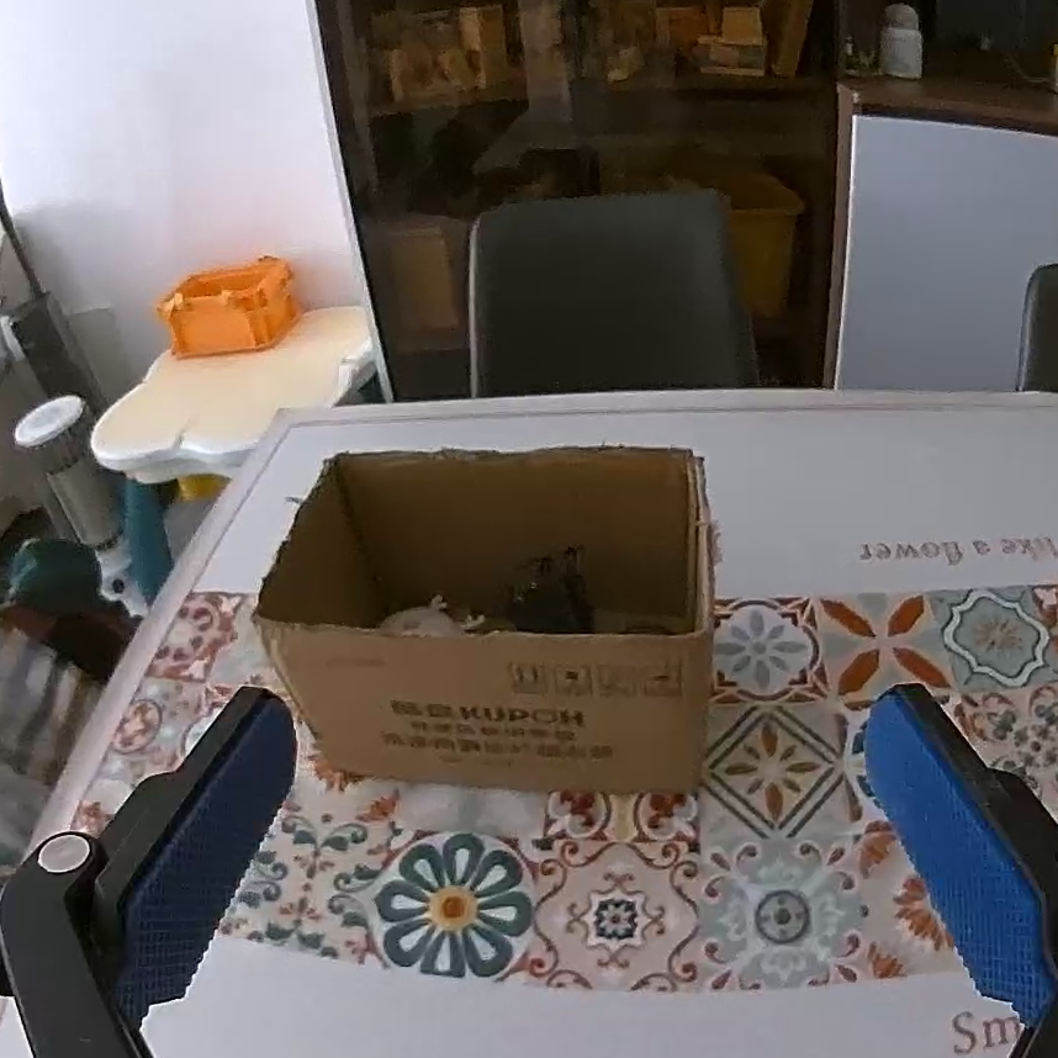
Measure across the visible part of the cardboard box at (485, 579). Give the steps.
True size ≈ 20.5 cm
Edge pixels: (485, 450), (485, 788)
Apparent size = 788 - 450 = 338 px
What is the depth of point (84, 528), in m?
1.491
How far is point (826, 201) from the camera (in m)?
1.209
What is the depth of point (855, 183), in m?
1.042
